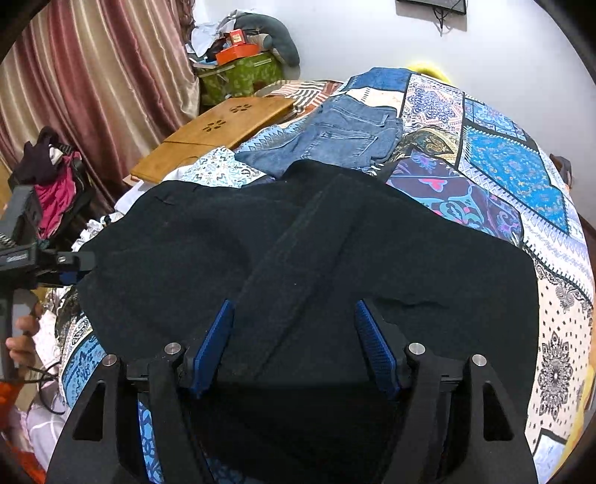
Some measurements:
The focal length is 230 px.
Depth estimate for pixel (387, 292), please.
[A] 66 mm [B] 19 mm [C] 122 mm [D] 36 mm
C

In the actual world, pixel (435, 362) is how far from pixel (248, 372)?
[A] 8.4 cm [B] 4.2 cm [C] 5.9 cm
A

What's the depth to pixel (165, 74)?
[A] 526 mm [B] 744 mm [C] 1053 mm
C

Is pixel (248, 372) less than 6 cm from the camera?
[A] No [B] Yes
A

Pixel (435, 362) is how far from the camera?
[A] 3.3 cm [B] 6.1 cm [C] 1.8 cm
B

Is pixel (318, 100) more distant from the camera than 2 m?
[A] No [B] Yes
A

